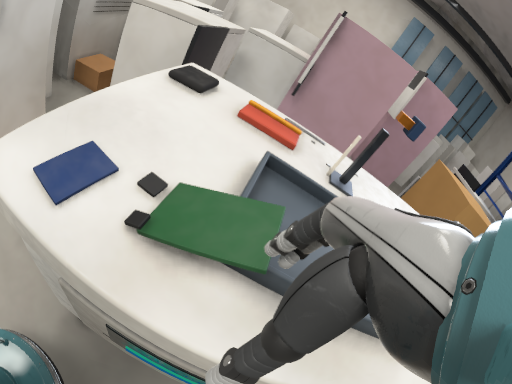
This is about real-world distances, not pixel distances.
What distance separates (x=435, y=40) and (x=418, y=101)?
8.534 feet

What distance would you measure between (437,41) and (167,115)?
19.440 ft

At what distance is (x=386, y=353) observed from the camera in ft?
1.207

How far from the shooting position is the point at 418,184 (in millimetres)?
1960

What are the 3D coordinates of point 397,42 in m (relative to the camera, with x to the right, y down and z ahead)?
(2.846, -3.007, 3.765)

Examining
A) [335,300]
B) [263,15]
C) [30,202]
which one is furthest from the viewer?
[263,15]

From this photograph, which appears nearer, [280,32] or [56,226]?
[56,226]

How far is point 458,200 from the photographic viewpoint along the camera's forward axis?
4.536ft

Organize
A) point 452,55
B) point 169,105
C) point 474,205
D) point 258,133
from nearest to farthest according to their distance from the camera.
point 169,105, point 258,133, point 474,205, point 452,55

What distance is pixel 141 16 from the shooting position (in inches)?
49.71

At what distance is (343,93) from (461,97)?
4236 millimetres

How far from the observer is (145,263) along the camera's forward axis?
30.2 centimetres

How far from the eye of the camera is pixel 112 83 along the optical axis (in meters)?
1.617

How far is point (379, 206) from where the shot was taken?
0.320ft

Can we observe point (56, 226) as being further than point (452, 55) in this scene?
No

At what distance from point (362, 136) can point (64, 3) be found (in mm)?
3226

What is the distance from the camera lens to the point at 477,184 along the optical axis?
1.934 m

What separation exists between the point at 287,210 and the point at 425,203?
1844 millimetres

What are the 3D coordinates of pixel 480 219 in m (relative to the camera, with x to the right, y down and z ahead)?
(1.650, 0.202, 1.279)

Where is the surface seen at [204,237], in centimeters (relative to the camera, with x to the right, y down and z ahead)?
(-6.9, 6.1, 32.0)

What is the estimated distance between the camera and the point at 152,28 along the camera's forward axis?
4.275 ft

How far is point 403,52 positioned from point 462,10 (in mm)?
1681
